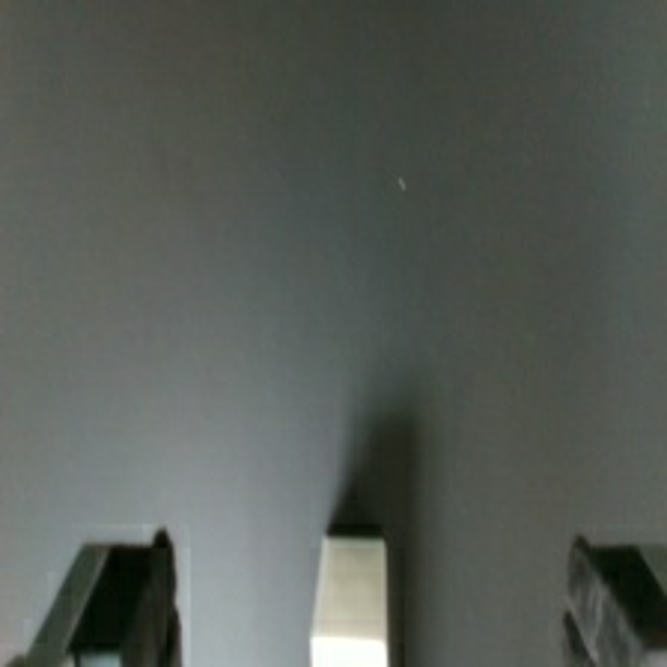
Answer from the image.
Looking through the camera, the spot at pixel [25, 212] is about 6.2 in away.
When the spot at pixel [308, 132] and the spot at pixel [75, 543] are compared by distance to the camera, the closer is the spot at pixel [308, 132].
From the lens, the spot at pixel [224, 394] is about 6.3 in away.
